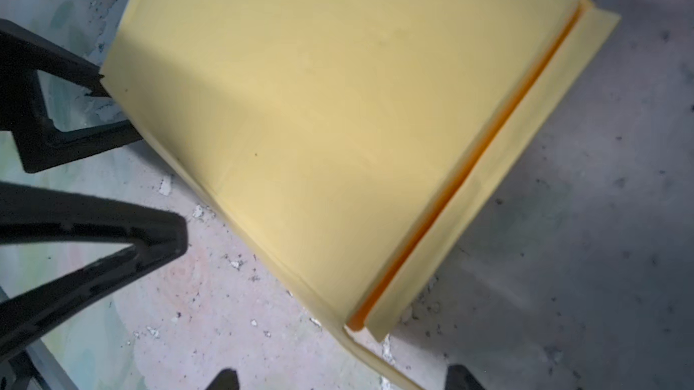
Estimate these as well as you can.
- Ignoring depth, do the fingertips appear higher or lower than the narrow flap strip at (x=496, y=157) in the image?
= lower
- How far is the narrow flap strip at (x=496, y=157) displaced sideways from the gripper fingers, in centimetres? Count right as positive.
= 4.4
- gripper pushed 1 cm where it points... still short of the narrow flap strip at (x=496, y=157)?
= yes
